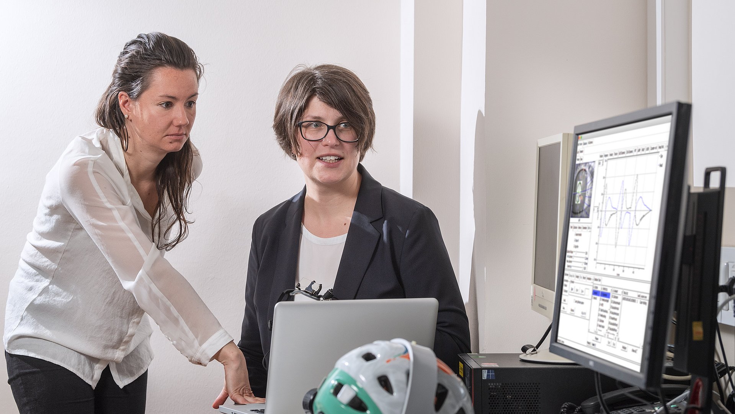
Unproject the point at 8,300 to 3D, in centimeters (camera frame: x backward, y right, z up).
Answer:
(-151, -107, -28)

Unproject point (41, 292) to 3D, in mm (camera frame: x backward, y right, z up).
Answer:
(-1447, -929, -244)

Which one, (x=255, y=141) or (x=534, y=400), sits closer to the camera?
(x=534, y=400)

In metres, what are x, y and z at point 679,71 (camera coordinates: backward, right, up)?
(-1.78, 1.10, 0.47)

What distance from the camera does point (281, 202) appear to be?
206 cm

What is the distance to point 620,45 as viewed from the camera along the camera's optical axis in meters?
1.77

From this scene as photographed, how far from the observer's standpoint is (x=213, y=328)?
132 centimetres

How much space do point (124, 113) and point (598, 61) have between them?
1.58m

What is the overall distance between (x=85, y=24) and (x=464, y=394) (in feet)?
7.25

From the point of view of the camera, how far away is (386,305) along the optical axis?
1031mm

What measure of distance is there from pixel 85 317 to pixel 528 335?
142 centimetres

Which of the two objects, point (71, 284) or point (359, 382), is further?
point (71, 284)

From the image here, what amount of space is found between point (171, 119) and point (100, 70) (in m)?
0.84

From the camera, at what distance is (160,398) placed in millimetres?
2168

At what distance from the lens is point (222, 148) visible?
2.21 meters

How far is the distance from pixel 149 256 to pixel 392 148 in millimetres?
1231

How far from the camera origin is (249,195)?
87.0 inches

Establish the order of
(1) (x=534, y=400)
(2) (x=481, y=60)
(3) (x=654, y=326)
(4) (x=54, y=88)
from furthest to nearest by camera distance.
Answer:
(4) (x=54, y=88) > (2) (x=481, y=60) > (1) (x=534, y=400) > (3) (x=654, y=326)

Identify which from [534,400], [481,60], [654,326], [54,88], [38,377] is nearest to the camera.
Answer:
[654,326]

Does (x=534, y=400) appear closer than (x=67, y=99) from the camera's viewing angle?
Yes

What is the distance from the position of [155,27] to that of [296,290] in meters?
1.56

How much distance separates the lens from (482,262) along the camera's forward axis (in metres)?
1.79

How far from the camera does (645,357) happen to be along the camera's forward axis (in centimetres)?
66
